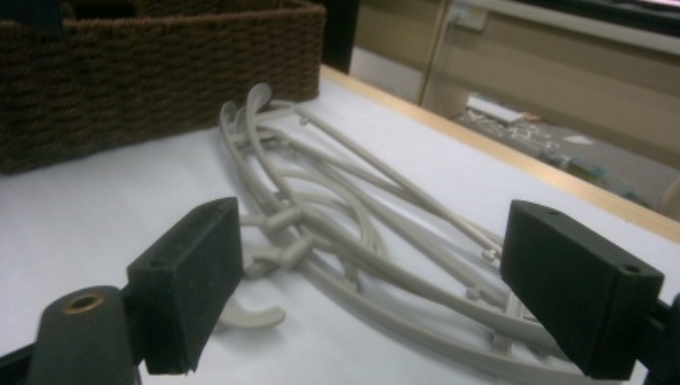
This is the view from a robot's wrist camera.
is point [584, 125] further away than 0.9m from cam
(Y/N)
Y

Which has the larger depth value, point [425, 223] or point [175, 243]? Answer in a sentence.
As for point [425, 223] and point [175, 243], the farther away is point [425, 223].

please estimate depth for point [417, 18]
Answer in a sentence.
From the viewpoint of this photo, point [417, 18] is 1.706m away.

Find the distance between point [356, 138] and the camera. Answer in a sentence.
Point [356, 138] appears at a camera distance of 0.440m.

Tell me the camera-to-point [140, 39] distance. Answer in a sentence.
Looking through the camera, point [140, 39] is about 0.330m away.

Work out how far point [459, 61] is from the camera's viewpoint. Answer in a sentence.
From the lens, point [459, 61] is about 1.670m away.

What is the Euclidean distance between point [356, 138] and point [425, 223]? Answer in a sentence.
Point [425, 223] lies at a distance from point [356, 138] of about 0.162m.

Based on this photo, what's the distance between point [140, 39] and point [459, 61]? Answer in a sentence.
The distance from point [140, 39] to point [459, 61] is 1.618m.

